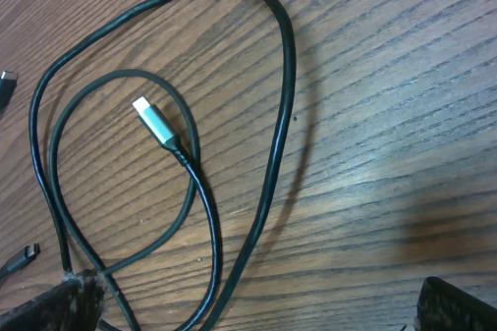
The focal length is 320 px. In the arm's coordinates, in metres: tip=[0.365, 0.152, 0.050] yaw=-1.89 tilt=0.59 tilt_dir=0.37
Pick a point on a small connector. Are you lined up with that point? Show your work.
Small connector: pixel (5, 83)
Where the gripper would land: (315, 251)
Offset right in the picture ≈ -0.245 m
Offset up in the picture ≈ 0.107 m
Picture right, in the arm's axes = (cos(yaw), sin(yaw)) = (cos(-1.89), sin(-1.89)) = (-0.314, -0.949)
Picture up, in the arm's axes = (-sin(yaw), cos(yaw)) = (0.949, -0.314)
Move = offset right × picture right + offset up × picture up = -0.245 × (-0.314, -0.949) + 0.107 × (0.949, -0.314) = (0.178, 0.199) m
Goal = tip + move = (0.365, 0.152) + (0.178, 0.199) = (0.543, 0.351) m
Length of the move = √(0.178² + 0.199²) = 0.267 m
Lined up (within 0.02 m)? 0.267 ≥ 0.02, so no
